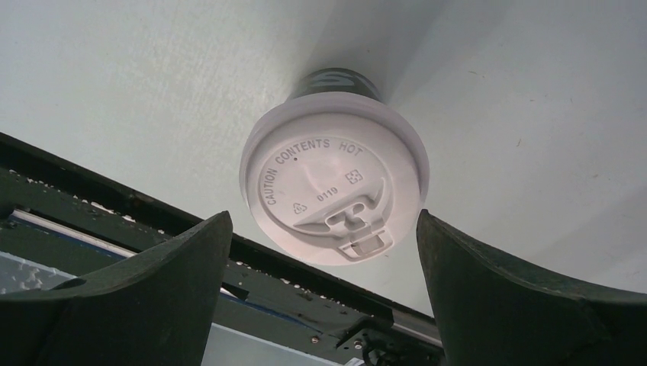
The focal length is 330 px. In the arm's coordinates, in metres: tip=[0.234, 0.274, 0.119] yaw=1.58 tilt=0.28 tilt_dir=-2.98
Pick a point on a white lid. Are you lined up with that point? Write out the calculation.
White lid: at (336, 163)
Where the gripper would land: (323, 211)
Offset right in the picture ≈ 0.005 m
Offset up in the picture ≈ 0.026 m
Picture right, in the arm's axes = (cos(yaw), sin(yaw)) = (cos(1.58), sin(1.58)) = (-0.009, 1.000)
Picture up, in the arm's axes = (-sin(yaw), cos(yaw)) = (-1.000, -0.009)
Move = offset right · picture right + offset up · picture up = 0.005 · (-0.009, 1.000) + 0.026 · (-1.000, -0.009) = (-0.026, 0.005) m
Goal = tip + move = (0.234, 0.274) + (-0.026, 0.005) = (0.208, 0.279) m
Length of the move = √((-0.026)² + 0.005²) = 0.026 m
Lined up (within 0.02 m)? 0.026 ≥ 0.02, so no
